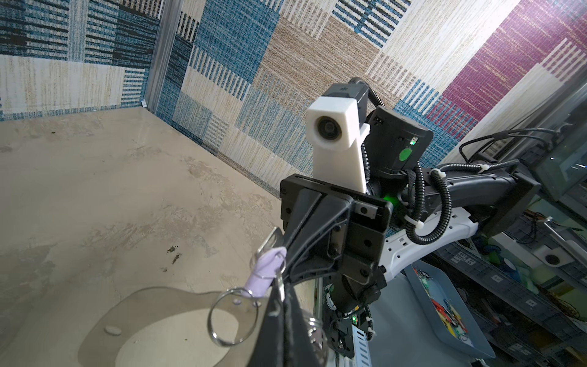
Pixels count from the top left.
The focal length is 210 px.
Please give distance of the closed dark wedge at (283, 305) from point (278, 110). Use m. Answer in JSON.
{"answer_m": 0.608}
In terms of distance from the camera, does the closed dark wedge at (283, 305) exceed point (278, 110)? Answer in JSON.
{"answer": false}
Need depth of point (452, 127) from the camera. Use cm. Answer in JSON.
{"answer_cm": 55.9}
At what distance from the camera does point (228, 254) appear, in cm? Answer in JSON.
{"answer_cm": 43.0}
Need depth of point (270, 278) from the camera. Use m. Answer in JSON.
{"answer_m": 0.118}
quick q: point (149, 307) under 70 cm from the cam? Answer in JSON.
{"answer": true}
